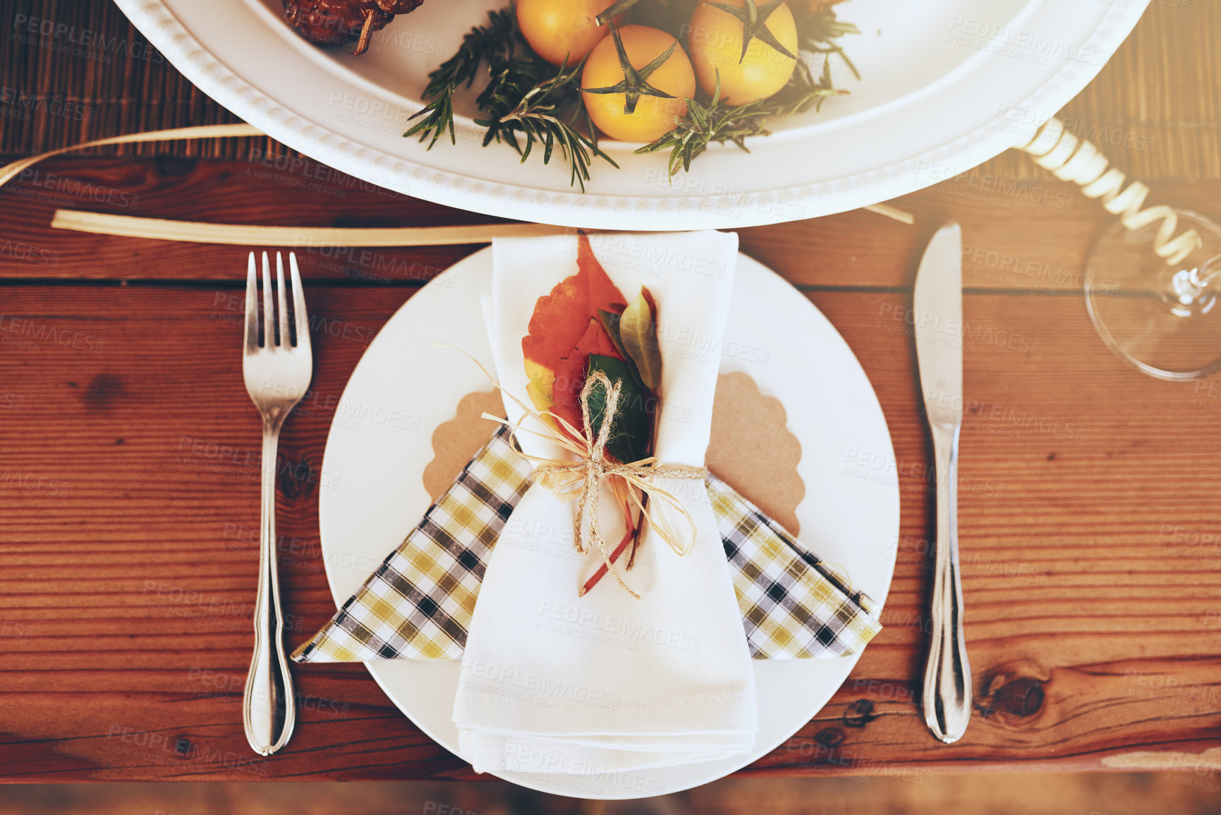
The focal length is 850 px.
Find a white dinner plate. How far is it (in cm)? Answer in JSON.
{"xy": [748, 347], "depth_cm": 39.1}
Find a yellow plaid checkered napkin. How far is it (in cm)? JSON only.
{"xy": [474, 524], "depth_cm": 36.8}
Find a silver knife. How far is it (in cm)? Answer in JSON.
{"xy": [945, 456], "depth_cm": 40.7}
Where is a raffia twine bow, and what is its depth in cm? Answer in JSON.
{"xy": [599, 469], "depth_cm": 31.8}
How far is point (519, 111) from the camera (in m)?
0.314
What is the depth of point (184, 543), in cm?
40.6
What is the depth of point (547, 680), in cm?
32.5
